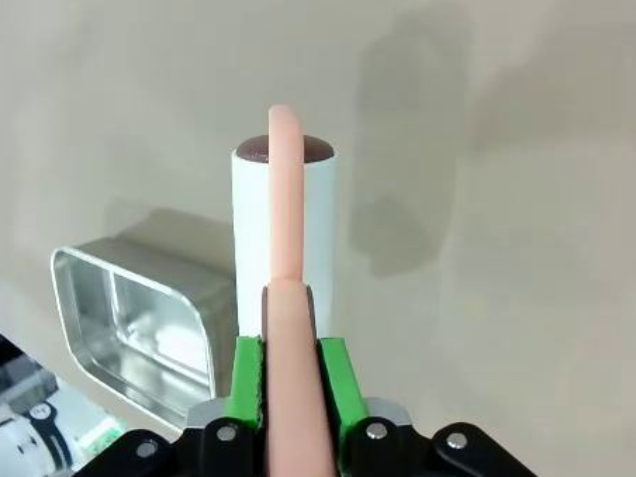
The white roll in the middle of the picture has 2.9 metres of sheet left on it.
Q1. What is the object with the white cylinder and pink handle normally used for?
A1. It is normally used to pick up lint, hair and dust from fabric.

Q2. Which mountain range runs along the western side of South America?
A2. The Andes run along the western side of South America.

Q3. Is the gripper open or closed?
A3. Closed around the pink handle

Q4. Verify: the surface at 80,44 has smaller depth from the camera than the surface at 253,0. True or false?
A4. false

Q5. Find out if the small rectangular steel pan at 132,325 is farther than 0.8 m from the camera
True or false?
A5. false

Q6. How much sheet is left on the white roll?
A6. 2.9 metres

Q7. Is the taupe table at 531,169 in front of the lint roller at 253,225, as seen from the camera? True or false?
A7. false

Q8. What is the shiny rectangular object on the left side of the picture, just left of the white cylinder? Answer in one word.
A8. Pan

